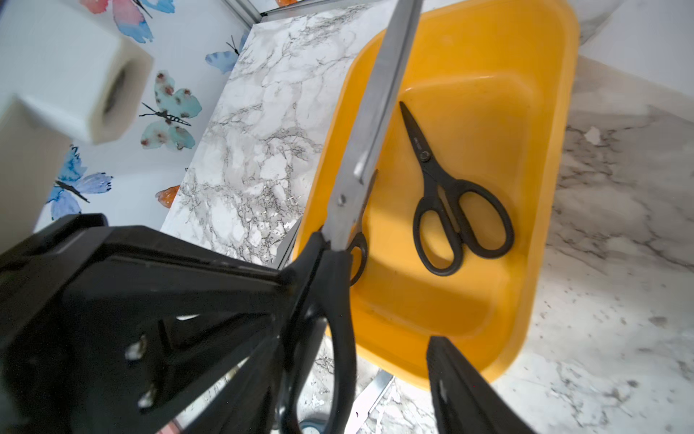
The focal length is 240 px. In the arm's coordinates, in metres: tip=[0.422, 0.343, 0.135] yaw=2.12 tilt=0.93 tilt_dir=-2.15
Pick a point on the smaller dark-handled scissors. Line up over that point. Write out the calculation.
Smaller dark-handled scissors: at (437, 178)
Where the gripper would land: (426, 332)
Offset right in the picture ≈ 0.024 m
Offset up in the picture ≈ 0.118 m
Picture right, in the arm's axes = (cos(yaw), sin(yaw)) = (cos(2.12), sin(2.12)) = (-0.522, 0.853)
Picture up, in the arm's axes = (-sin(yaw), cos(yaw)) = (-0.853, -0.522)
Move = offset right × picture right + offset up × picture up = 0.024 × (-0.522, 0.853) + 0.118 × (-0.853, -0.522) = (-0.113, -0.041) m
Goal = tip + move = (0.422, 0.343) + (-0.113, -0.041) = (0.309, 0.302) m
Distance to move = √((-0.113)² + (-0.041)²) = 0.120 m
Already lined up (within 0.02 m)? 0.120 ≥ 0.02, so no
